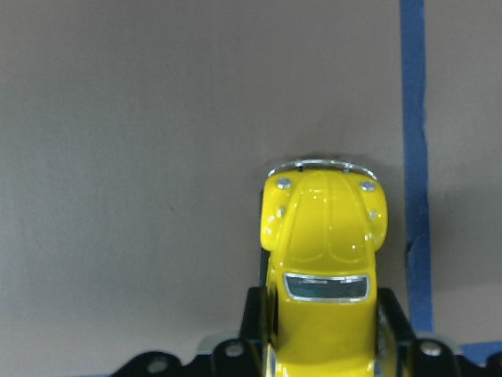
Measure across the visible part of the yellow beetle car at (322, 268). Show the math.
Real span: about 3.9 cm
Edges: (267, 268), (375, 268)
Span in pixels = 375 - 267 = 108 px
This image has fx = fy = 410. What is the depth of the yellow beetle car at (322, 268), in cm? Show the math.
Distance from the camera = focal length * real span / span in pixels = 410 * 3.9 / 108 = 14.8 cm
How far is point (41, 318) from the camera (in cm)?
17.2
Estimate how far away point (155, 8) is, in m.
0.164
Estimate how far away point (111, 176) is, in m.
0.169
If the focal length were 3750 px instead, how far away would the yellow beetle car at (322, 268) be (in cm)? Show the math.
Distance from the camera = focal length * real span / span in pixels = 3750 * 3.9 / 108 = 135.4 cm
